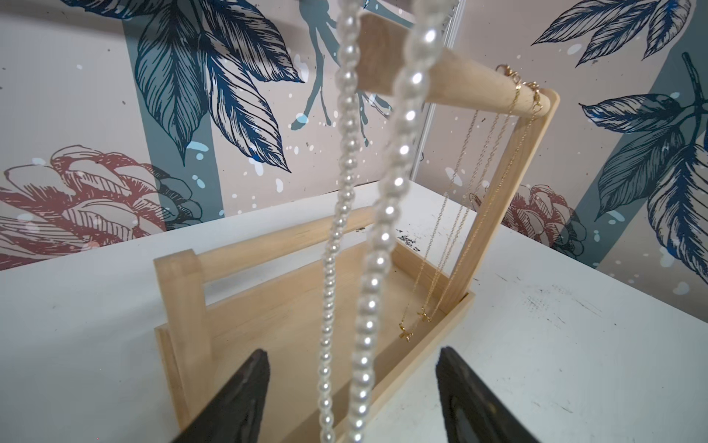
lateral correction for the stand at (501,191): right
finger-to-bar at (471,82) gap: 4.4 inches
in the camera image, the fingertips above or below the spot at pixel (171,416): above
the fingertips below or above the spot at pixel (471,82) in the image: below
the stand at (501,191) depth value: 9.8 inches
